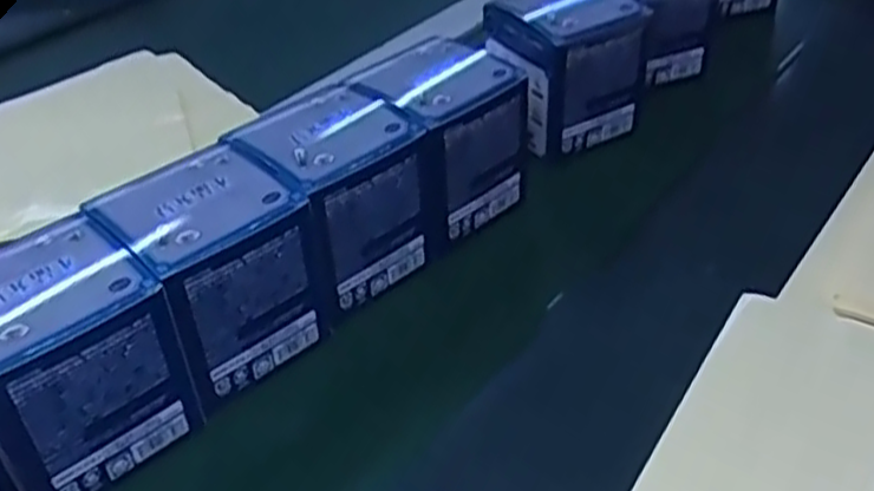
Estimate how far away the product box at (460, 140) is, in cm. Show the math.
Edges: (413, 46), (506, 210)
True size ≈ 11.2 cm
Size in pixels = √((506 - 413)² + (210 - 46)²) = 189 px
Focal length ≈ 860 px
Depth = focal length · true size / size in pixels = 860 · 11.2 / 189 = 51.0 cm
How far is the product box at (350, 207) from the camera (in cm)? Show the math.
Edges: (299, 100), (417, 270)
True size ≈ 11.4 cm
Size in pixels = √((417 - 299)² + (270 - 100)²) = 207 px
Depth = focal length · true size / size in pixels = 860 · 11.4 / 207 = 47.4 cm
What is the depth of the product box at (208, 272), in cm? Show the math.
Edges: (167, 166), (289, 362)
True size ≈ 11.5 cm
Size in pixels = √((289 - 167)² + (362 - 166)²) = 231 px
Depth = focal length · true size / size in pixels = 860 · 11.5 / 231 = 42.8 cm
